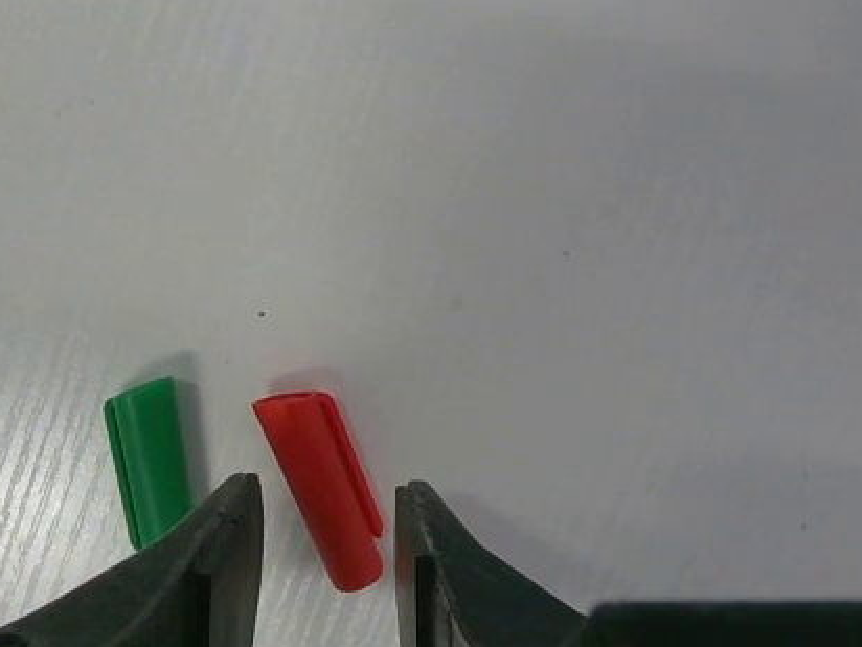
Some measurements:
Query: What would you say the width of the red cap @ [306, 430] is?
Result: about 1.5 centimetres
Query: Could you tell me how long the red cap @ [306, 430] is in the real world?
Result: about 4.2 centimetres
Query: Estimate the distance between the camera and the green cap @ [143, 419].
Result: about 15.2 centimetres
